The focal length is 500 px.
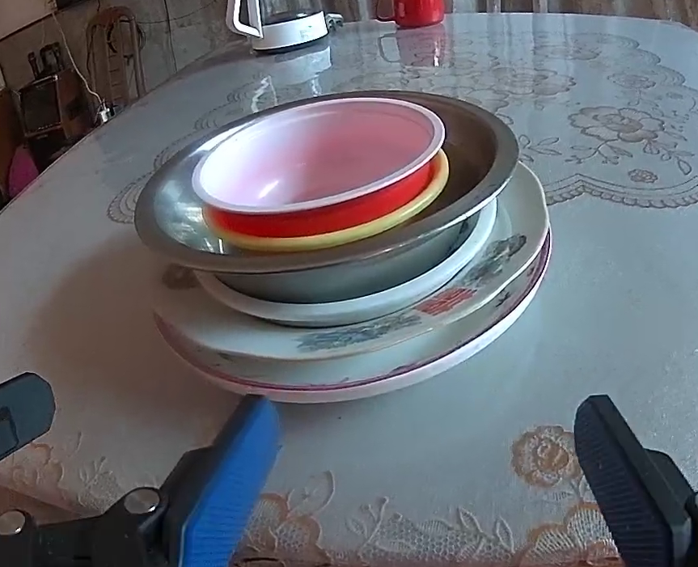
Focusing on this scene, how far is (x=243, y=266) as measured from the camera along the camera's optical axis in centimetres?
17.5

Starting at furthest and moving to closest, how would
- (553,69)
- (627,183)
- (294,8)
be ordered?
(294,8), (553,69), (627,183)

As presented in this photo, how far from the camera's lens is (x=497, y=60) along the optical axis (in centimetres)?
56.8

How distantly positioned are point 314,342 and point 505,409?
79 millimetres

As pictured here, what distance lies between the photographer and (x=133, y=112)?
0.647 metres

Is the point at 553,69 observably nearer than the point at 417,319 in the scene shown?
No

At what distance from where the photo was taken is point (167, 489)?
3.25 inches

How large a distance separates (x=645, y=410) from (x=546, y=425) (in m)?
0.042

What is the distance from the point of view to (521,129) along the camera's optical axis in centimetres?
38.4

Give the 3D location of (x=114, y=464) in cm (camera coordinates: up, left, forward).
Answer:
(-8.0, 10.7, 19.4)

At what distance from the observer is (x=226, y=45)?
94.8cm

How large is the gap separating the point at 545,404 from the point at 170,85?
77.3 centimetres

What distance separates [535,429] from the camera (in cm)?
17.4

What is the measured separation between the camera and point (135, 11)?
203.9 cm

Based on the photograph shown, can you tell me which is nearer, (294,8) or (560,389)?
(560,389)

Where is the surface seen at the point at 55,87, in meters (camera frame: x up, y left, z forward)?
(0.995, 1.602, 2.162)

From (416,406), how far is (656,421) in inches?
3.83

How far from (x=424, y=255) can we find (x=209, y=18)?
7.590 feet

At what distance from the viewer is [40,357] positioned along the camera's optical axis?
25.8 centimetres

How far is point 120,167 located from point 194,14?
1991 millimetres

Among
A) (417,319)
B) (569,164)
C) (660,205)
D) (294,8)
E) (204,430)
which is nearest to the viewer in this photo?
(417,319)

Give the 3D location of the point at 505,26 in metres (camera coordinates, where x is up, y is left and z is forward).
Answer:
(0.440, -0.254, 0.735)

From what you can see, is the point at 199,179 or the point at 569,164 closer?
the point at 199,179
